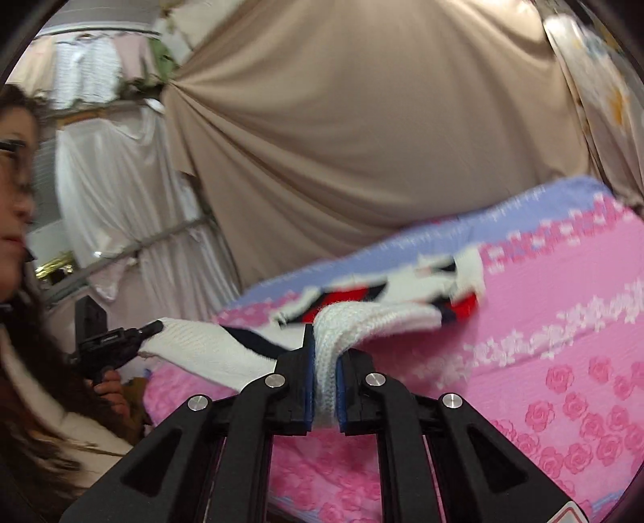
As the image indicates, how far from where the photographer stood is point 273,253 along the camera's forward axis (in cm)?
108.6

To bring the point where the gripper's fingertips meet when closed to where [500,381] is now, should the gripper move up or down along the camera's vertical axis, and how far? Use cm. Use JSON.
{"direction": "down", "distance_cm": 9.2}

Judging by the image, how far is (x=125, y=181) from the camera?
2.546 feet

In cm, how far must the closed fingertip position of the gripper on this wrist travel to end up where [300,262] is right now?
95.3

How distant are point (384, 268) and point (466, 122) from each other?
1.616ft

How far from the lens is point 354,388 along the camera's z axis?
0.081 meters

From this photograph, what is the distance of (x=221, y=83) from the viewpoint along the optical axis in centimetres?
71.4

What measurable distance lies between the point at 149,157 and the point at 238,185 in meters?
0.496

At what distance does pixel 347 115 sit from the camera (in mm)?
638

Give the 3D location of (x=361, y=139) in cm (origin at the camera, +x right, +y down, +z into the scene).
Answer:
(11.4, -38.8, 66.5)

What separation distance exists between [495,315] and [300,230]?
2.673 feet

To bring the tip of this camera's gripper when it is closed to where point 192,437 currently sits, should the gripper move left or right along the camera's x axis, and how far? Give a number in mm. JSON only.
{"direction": "left", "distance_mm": 38}

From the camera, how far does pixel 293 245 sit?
104.0 centimetres

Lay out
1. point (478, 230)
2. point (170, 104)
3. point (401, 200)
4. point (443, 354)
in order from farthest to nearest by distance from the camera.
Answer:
point (170, 104) > point (401, 200) > point (478, 230) > point (443, 354)

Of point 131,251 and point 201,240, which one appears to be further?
point 201,240

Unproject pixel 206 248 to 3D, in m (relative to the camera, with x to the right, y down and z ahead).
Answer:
(-0.553, -0.104, 1.090)

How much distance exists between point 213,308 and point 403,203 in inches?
35.89

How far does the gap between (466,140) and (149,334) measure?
849mm

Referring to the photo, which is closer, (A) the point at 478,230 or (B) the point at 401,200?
(A) the point at 478,230

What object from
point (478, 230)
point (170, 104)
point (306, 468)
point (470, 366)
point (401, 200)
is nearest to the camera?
point (306, 468)

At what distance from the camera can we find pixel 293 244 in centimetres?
103.8

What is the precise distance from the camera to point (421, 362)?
1.028 ft

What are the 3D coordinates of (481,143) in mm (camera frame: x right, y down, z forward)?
(447, -359, 531)

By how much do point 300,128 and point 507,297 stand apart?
0.733 meters

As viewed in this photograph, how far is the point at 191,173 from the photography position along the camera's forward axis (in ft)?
3.169

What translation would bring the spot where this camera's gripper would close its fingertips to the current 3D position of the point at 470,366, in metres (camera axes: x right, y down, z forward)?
(0.186, 0.086, 0.131)

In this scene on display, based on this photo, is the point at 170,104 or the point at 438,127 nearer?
the point at 438,127
